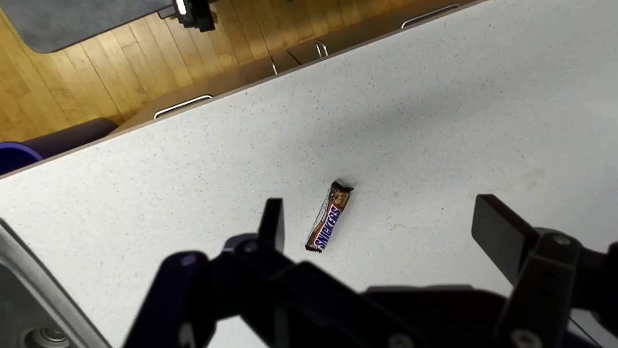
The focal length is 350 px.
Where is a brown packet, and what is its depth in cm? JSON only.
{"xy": [331, 216], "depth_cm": 53.1}
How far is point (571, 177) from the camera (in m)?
0.597
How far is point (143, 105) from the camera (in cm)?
133.1
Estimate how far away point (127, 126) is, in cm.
75.0
